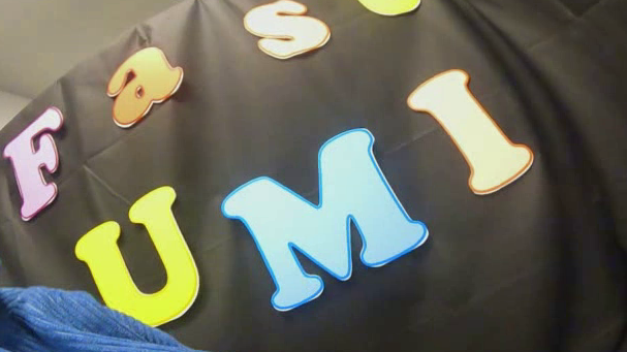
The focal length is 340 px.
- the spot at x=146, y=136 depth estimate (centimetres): 72.1
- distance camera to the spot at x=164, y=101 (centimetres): 74.2
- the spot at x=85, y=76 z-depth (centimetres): 79.7
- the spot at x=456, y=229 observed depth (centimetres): 60.6
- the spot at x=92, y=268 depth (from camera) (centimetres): 63.3
